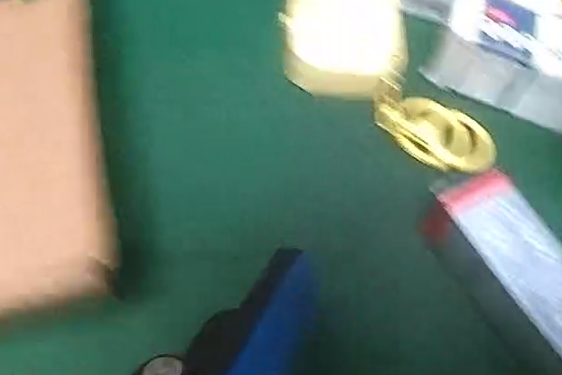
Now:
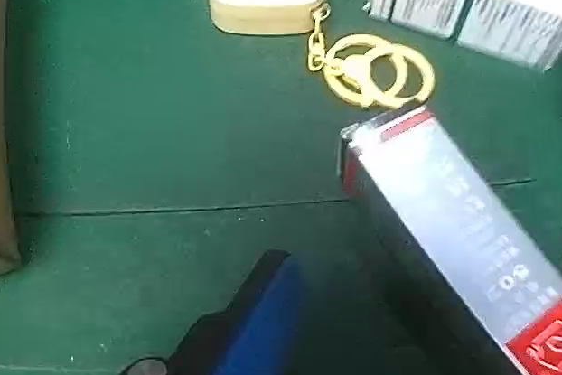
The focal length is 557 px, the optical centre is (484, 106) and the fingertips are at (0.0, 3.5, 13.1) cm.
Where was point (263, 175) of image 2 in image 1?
[349, 227]
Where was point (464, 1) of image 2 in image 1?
[510, 74]
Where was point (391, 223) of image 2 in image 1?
[477, 270]
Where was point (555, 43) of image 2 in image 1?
out of view
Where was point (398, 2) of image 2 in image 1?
[454, 72]
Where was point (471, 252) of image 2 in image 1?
[544, 291]
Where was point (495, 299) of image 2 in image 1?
[561, 325]
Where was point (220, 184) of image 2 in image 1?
[309, 232]
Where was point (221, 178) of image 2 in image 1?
[310, 227]
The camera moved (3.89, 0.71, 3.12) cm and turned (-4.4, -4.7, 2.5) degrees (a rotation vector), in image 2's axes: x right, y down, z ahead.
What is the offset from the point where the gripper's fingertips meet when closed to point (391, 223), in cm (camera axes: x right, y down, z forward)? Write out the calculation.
In image 1: (477, 270)
Lens distortion: small
Corrected for the turn = (477, 270) rotated by (4.4, 4.7, -2.5) degrees = (529, 224)
Shift in x = 529 - 391 = 138 px
Pixels from centre = 529 - 484 = 45 px
Depth = (focal length * move right - pixels from centre * move ahead) / shift = (557 * 3.89 - 45 * 3.12) / 138 = (2166.73 - 140.4) / 138 = 2026.33 / 138 = 14.7 cm
Right of the camera = (x - centre x) * depth / focal length = (391 - 484) * 14.7 / 557 = -2.5 cm
Down from the camera = (y - centre y) * depth / focal length = (223 - 106) * 14.7 / 557 = 3.1 cm
Offset = (right, down, depth) - fingertips = (-2.5, 3.1, 14.7) - (0.0, 3.5, 13.1) = (-2.5, -0.4, 1.6) cm
Between the fingers? no
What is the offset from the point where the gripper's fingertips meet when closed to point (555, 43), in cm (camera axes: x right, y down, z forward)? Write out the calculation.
In image 1: out of view, so can't triangulate
Depth by eye ~ 20.5 cm
Right of the camera = (x - centre x) * depth / focal length = (555 - 484) * 20.5 / 557 = 2.6 cm
Down from the camera = (y - centre y) * depth / focal length = (43 - 106) * 20.5 / 557 = -2.3 cm
Offset = (right, down, depth) - fingertips = (2.6, -2.3, 20.5) - (0.0, 3.5, 13.1) = (2.6, -5.8, 7.4) cm
Between the fingers? no
